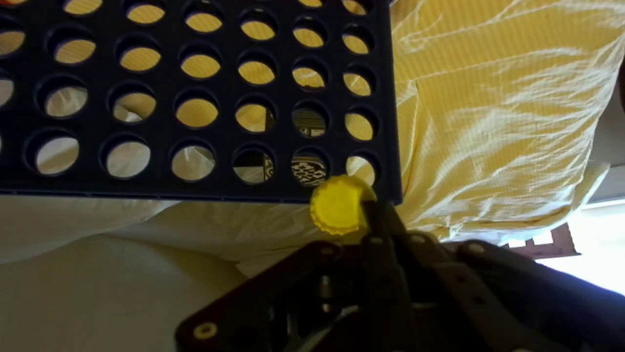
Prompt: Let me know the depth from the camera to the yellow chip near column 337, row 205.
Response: Roughly 6.7 inches from the viewpoint.

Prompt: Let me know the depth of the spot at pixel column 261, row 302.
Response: Roughly 3.7 inches from the viewpoint.

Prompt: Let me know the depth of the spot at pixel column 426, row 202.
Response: Roughly 35.2 inches from the viewpoint.

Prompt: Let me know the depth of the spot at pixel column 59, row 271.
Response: Roughly 47.0 inches from the viewpoint.

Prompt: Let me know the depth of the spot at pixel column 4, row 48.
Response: Roughly 8.1 inches from the viewpoint.

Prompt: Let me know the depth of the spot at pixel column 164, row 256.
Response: Roughly 58.2 inches from the viewpoint.

